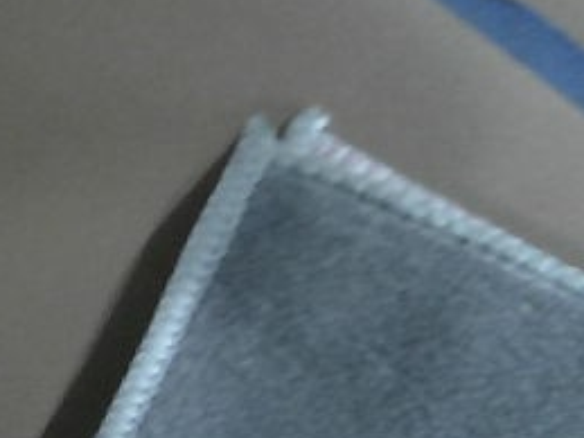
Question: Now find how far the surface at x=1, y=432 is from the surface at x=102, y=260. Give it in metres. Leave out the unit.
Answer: 0.035

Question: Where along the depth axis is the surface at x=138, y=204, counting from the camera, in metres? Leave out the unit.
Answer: 0.186

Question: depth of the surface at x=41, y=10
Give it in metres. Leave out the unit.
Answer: 0.176

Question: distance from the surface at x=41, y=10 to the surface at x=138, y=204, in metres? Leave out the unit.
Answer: 0.038

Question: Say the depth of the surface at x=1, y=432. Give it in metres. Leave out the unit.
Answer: 0.186

